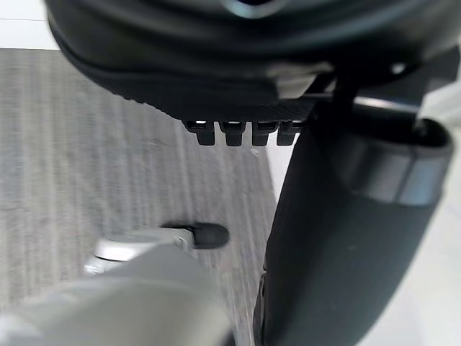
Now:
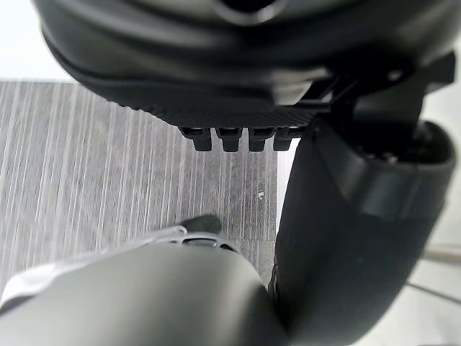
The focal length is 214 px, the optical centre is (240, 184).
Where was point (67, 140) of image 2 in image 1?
[48, 112]
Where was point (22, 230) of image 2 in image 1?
[5, 217]
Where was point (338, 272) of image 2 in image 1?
on the gripper
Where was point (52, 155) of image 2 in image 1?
[31, 129]
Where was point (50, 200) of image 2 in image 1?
[37, 178]
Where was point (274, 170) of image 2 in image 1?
hidden
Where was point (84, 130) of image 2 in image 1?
[67, 101]
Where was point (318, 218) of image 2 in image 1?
on the gripper
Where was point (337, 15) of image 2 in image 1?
on the gripper
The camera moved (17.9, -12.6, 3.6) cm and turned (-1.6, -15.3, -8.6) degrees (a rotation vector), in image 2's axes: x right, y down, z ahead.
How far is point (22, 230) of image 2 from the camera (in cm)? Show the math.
In image 1: (5, 217)
Lens distortion: small
Corrected for the turn = (5, 217) rotated by (1.6, 15.3, 8.6) degrees = (103, 180)
Parallax in x = 103 - 22 = 81 px
Pixels from centre = 103 - 240 = -137 px
Depth = (focal length * move right - pixels from centre * move ahead) / parallax = (214 * 17.9 - (-137) * 3.6) / 81 = (3830.6 - (-493.2)) / 81 = 4323.8 / 81 = 53.4 cm
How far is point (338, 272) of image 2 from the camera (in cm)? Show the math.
In image 1: it moves with the camera, so can't triangulate
Depth ~ 4.8 cm
